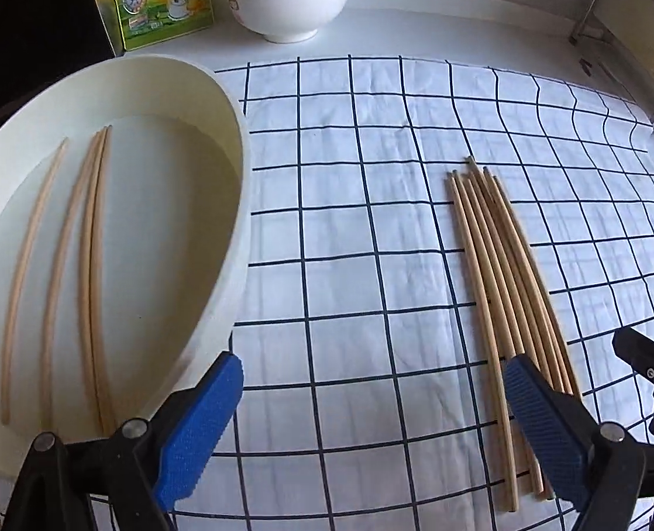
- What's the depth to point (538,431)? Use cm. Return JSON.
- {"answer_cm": 7.7}
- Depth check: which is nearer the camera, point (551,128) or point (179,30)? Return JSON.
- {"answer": "point (551,128)"}
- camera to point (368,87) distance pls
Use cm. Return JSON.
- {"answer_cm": 28.8}
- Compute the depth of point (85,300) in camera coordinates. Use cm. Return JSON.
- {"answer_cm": 18.6}
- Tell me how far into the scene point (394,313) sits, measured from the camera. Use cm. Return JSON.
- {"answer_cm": 21.1}
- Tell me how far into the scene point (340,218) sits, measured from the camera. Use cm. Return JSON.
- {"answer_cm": 23.9}
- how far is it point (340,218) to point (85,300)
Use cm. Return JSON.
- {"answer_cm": 17.7}
